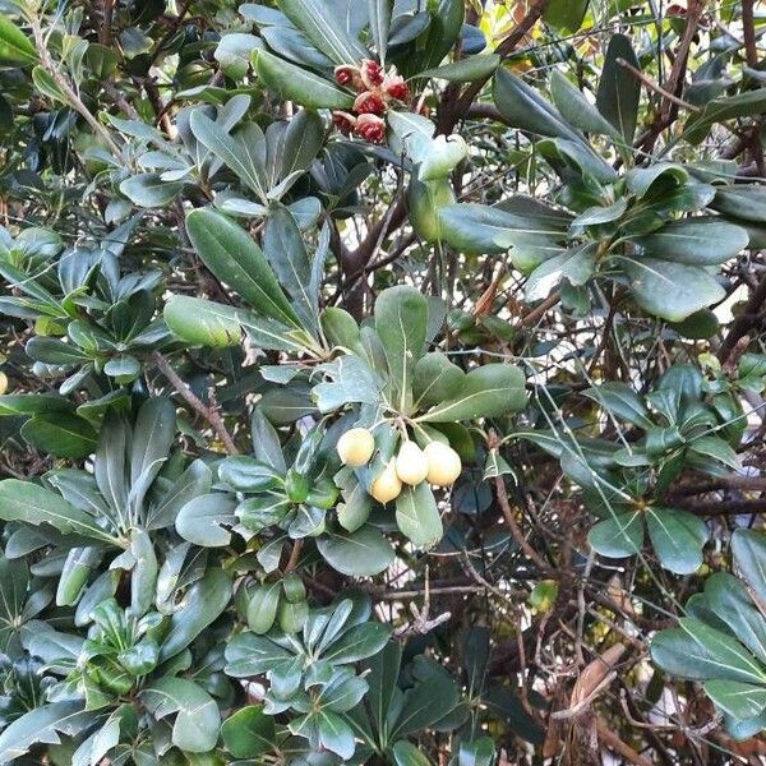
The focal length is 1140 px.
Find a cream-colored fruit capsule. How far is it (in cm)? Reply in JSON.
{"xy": [442, 464], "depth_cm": 35.5}
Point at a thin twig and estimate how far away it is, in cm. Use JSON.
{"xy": [69, 88], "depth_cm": 43.5}
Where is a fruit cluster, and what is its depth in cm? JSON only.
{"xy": [401, 465], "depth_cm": 35.4}
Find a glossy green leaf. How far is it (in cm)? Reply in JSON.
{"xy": [501, 232], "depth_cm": 37.0}
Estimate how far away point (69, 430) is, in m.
0.425
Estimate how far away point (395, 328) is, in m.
0.353
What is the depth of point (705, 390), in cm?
40.3
